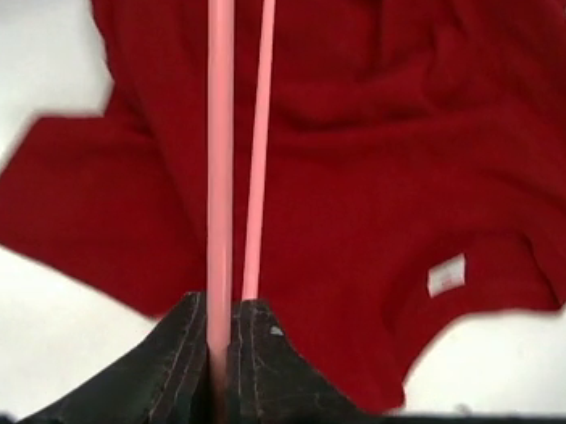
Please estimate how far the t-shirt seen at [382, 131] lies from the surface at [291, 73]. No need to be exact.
Between the t-shirt seen at [382, 131] and the surface at [291, 73], the distance is 0.07 m.

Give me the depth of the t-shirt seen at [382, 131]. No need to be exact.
The range from the camera to the t-shirt seen at [382, 131] is 0.42 m.

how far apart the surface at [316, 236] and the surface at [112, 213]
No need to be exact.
The surface at [316, 236] and the surface at [112, 213] sit about 0.13 m from each other.

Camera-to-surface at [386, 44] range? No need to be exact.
The surface at [386, 44] appears at a camera distance of 0.43 m.

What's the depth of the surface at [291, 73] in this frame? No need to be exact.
Measured from the camera, the surface at [291, 73] is 0.42 m away.

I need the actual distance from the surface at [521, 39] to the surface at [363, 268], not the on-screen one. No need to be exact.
The distance separating the surface at [521, 39] and the surface at [363, 268] is roughly 0.19 m.

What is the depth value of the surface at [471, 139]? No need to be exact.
The camera is separated from the surface at [471, 139] by 0.44 m.

